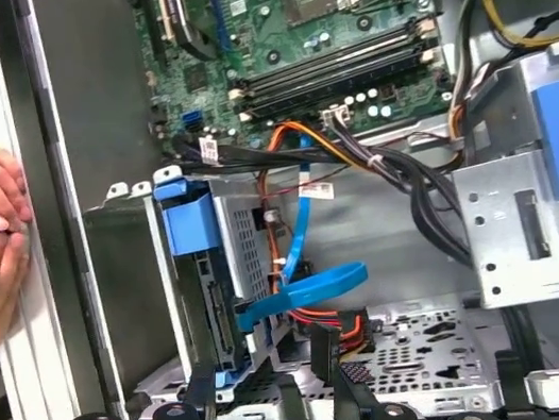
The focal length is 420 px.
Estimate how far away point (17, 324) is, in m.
0.488
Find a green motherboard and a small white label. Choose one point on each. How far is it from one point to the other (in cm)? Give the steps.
Green motherboard: at (253, 43), depth: about 35.4 cm
Small white label: at (207, 144), depth: about 29.3 cm
Difference across the image: about 10.1 cm
Depth difference = 35.4 - 29.3 = 6.1 cm
Distance = sqrt(difference across the image^2 + depth difference^2) = sqrt(10.1^2 + 6.1^2) = 11.8 cm
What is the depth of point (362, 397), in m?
0.119
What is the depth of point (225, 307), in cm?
23.2
